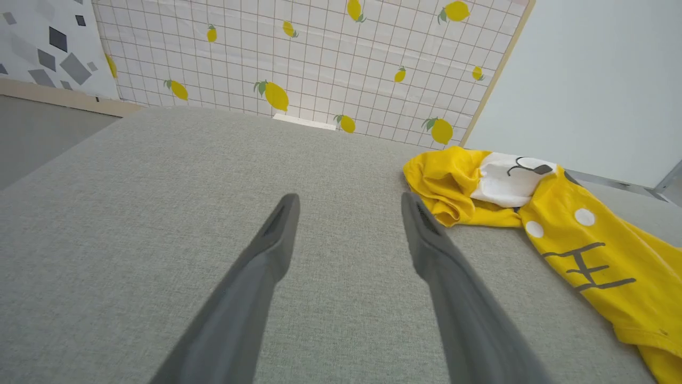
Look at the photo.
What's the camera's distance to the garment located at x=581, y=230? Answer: It's about 23.8 centimetres away.
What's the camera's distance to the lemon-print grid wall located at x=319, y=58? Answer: It's about 79.1 centimetres away.
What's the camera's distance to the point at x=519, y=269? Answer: It's about 23.3 centimetres away.
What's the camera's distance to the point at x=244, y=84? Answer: It's about 85.0 centimetres away.
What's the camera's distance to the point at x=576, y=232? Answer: It's about 23.9 centimetres away.
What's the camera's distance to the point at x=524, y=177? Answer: It's about 27.3 centimetres away.
